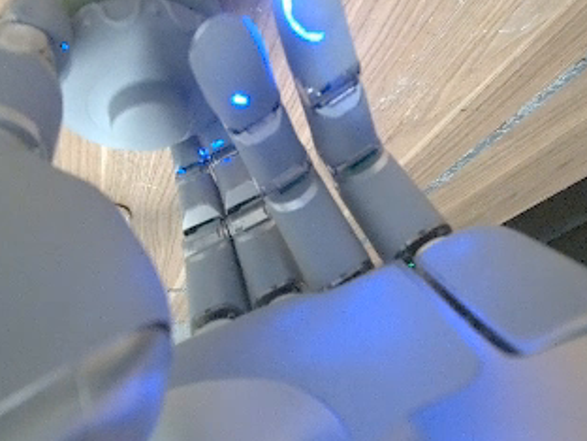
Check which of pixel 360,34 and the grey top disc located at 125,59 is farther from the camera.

pixel 360,34

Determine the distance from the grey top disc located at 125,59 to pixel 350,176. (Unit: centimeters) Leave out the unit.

7.1

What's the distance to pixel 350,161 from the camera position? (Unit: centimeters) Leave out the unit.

11.2

